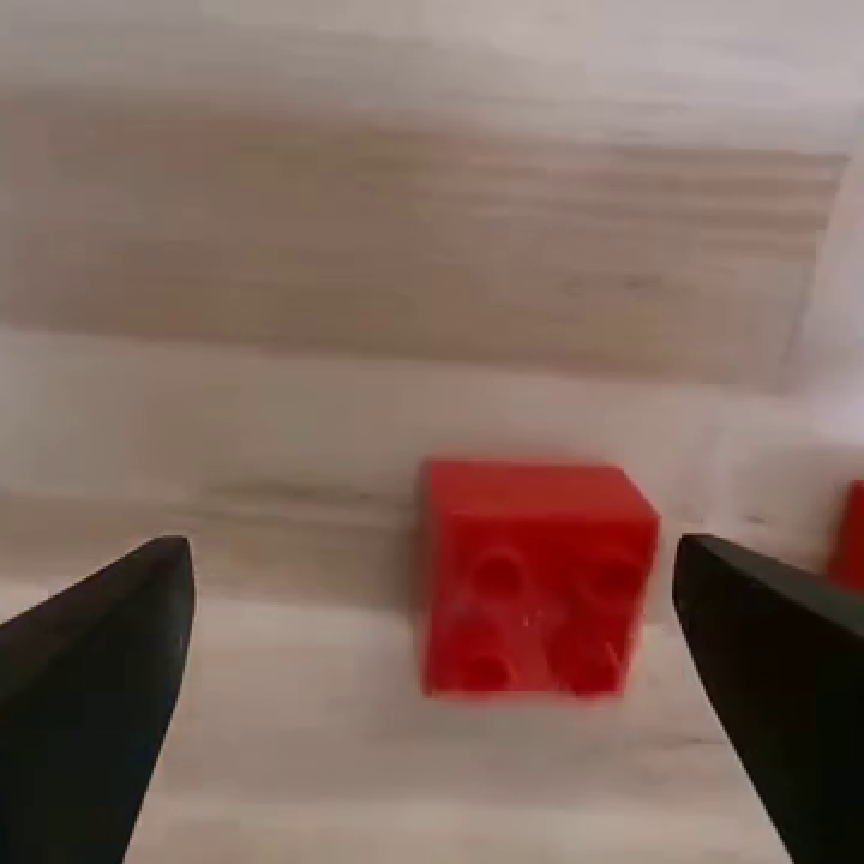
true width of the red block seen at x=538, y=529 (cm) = 3.2
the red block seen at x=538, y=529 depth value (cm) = 11.2
